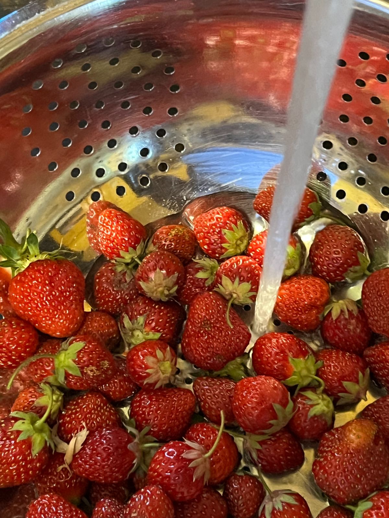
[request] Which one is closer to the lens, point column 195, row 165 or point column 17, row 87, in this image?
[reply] Going with point column 17, row 87.
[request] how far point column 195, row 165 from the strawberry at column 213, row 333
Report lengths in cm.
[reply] It comes to 10.8 cm.
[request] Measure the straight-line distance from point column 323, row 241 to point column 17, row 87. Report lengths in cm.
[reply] Straight line: 16.2 cm.
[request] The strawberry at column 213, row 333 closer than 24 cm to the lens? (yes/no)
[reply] No.
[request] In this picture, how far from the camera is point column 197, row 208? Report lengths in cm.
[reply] Estimated at 41.0 cm.
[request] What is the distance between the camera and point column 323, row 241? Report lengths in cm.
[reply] Close to 37.9 cm.
